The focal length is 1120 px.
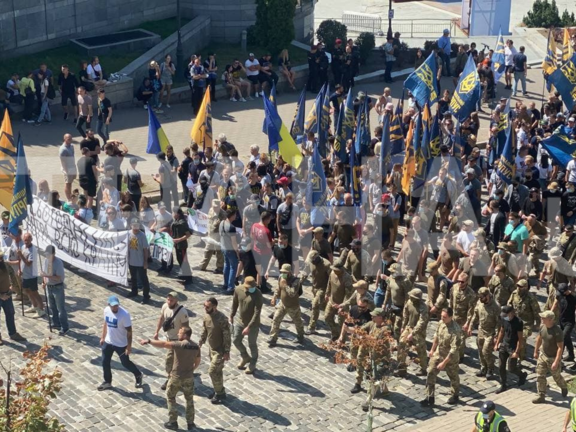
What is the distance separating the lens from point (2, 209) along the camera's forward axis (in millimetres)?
21514

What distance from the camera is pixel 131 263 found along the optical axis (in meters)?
17.6

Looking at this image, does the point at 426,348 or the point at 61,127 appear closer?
the point at 426,348

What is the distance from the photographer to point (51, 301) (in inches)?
654

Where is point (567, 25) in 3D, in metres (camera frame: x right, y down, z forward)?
(9.64, -6.56, 38.58)

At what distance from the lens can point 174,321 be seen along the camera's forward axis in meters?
14.7

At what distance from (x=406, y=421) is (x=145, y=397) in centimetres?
342

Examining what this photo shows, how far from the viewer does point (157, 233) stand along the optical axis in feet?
60.9

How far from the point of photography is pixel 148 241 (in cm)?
1811

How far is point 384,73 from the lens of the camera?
33665 mm

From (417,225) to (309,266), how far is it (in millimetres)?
1944

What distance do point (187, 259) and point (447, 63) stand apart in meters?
16.2

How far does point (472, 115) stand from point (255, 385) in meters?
11.8

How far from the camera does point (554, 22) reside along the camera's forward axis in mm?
38988

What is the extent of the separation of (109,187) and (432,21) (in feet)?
81.2

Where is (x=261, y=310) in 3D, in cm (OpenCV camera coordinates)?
(-40, 144, 1713)

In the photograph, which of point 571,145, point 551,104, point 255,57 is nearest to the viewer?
point 571,145

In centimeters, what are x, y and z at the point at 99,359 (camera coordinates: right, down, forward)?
(-266, 202, 1585)

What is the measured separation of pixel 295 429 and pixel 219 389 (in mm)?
1165

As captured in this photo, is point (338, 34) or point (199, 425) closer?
point (199, 425)

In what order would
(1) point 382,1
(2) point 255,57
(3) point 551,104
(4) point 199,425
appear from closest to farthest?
(4) point 199,425 → (3) point 551,104 → (2) point 255,57 → (1) point 382,1

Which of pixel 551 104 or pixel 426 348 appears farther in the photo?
pixel 551 104

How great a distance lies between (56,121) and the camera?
27.8 metres
